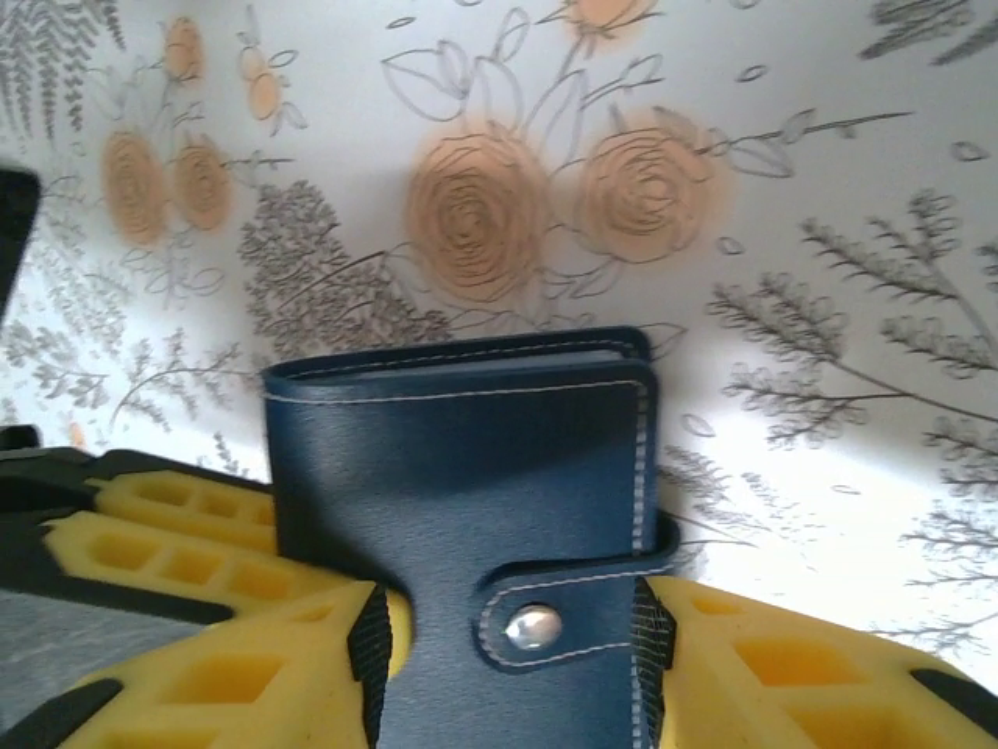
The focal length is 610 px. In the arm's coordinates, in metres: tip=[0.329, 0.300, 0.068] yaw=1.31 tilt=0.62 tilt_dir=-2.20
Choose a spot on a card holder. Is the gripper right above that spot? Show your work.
Card holder: at (470, 475)
Spot straight below the gripper: (588, 534)
Offset right in the image ≈ -0.019 m
Offset up in the image ≈ 0.013 m
Image right, in the arm's axes = (cos(yaw), sin(yaw)) = (cos(1.31), sin(1.31)) = (0.258, 0.966)
Image up, in the arm's axes = (-sin(yaw), cos(yaw)) = (-0.966, 0.258)
Move = offset right · image right + offset up · image up = -0.019 · (0.258, 0.966) + 0.013 · (-0.966, 0.258) = (-0.017, -0.015) m
Target = tip + move = (0.329, 0.300) + (-0.017, -0.015) = (0.312, 0.285) m
Distance to move = √((-0.017)² + (-0.015)²) = 0.023 m
Lined up (within 0.02 m)? 0.023 ≥ 0.02, so no
